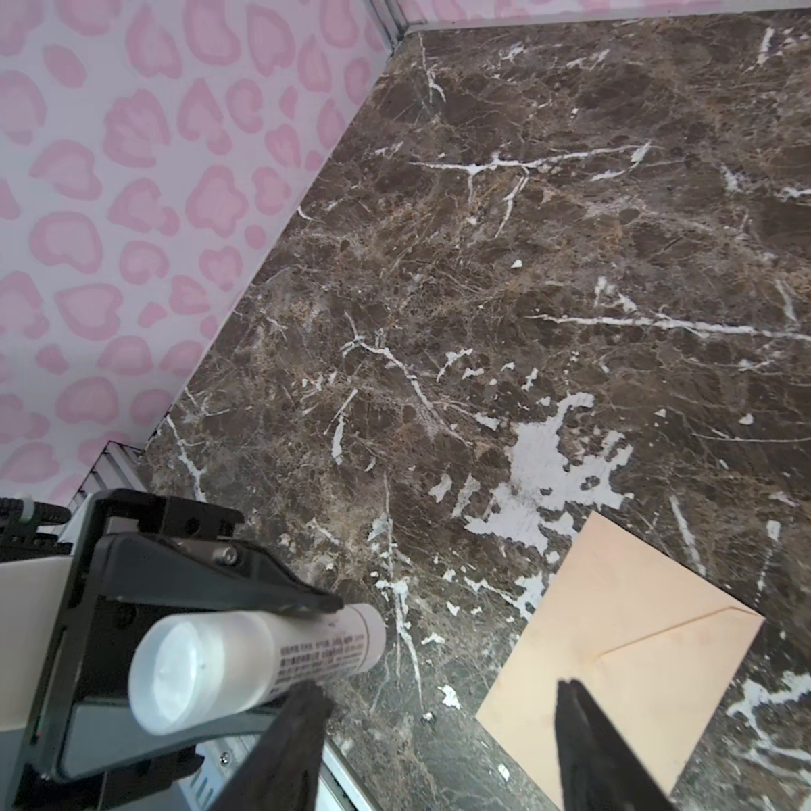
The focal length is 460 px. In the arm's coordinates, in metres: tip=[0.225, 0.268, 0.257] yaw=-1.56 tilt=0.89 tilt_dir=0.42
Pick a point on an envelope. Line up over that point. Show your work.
Envelope: at (635, 629)
Spot straight below the gripper: (594, 599)
Offset right in the picture ≈ 0.024 m
Offset up in the picture ≈ -0.016 m
Picture right, in the arm's axes = (cos(yaw), sin(yaw)) = (cos(-1.56), sin(-1.56)) = (0.011, -1.000)
Picture up, in the arm's axes = (-sin(yaw), cos(yaw)) = (1.000, 0.011)
Move = offset right × picture right + offset up × picture up = 0.024 × (0.011, -1.000) + (-0.016) × (1.000, 0.011) = (-0.016, -0.024) m
Goal = tip + move = (0.225, 0.268) + (-0.016, -0.024) = (0.209, 0.244) m
Length of the move = √((-0.016)² + (-0.024)²) = 0.029 m
Lined up before the move (within 0.02 m)? 0.029 ≥ 0.02, so no
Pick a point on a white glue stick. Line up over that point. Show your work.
White glue stick: at (216, 663)
Spot straight below the gripper: (594, 599)
Offset right in the picture ≈ -0.062 m
Offset up in the picture ≈ -0.003 m
Picture right, in the arm's axes = (cos(yaw), sin(yaw)) = (cos(-1.56), sin(-1.56)) = (0.011, -1.000)
Picture up, in the arm's axes = (-sin(yaw), cos(yaw)) = (1.000, 0.011)
Move = offset right × picture right + offset up × picture up = -0.062 × (0.011, -1.000) + (-0.003) × (1.000, 0.011) = (-0.004, 0.062) m
Goal = tip + move = (0.225, 0.268) + (-0.004, 0.062) = (0.221, 0.330) m
Length of the move = √((-0.004)² + 0.062²) = 0.062 m
Lined up before the move (within 0.02 m)? 0.062 ≥ 0.02, so no
